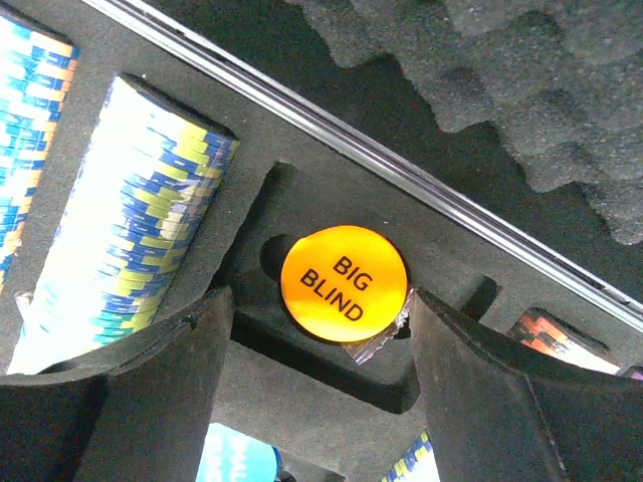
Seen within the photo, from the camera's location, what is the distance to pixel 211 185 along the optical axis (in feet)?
0.393

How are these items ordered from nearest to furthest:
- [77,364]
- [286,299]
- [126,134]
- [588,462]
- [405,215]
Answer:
[588,462], [77,364], [126,134], [405,215], [286,299]

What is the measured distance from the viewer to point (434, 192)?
0.124 meters

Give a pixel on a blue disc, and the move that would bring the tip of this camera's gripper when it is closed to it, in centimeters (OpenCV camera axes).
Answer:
[236, 457], offset (-3.8, 8.0, 3.4)

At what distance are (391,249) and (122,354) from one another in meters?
0.093

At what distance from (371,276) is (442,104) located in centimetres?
6.7

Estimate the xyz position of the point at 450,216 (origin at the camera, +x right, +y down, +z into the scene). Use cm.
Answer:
(4.2, -0.9, 12.8)

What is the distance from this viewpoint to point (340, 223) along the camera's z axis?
14.2 centimetres

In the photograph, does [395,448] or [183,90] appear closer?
[183,90]

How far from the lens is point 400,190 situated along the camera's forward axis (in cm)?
12.5

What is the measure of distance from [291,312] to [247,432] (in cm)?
5.5

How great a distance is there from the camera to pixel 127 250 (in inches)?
4.57

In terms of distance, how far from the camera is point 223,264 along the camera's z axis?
5.70 inches

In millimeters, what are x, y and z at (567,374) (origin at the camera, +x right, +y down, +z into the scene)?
(44, 23, 69)

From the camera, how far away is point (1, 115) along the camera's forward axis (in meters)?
0.107

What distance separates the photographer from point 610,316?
14.1cm

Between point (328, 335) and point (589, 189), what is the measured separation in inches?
3.94

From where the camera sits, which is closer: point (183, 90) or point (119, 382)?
point (119, 382)
